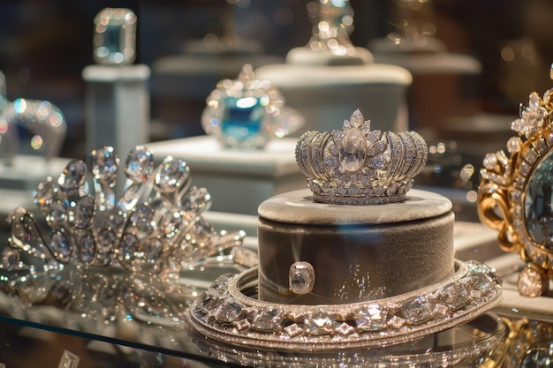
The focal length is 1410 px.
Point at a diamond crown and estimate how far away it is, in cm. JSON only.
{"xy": [360, 163], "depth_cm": 80.6}
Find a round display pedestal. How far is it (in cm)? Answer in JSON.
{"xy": [353, 247], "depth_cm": 77.9}
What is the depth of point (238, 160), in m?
1.10
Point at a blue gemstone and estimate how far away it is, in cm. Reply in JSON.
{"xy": [242, 117], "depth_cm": 114.7}
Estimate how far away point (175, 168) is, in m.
0.95
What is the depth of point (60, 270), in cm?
97.3
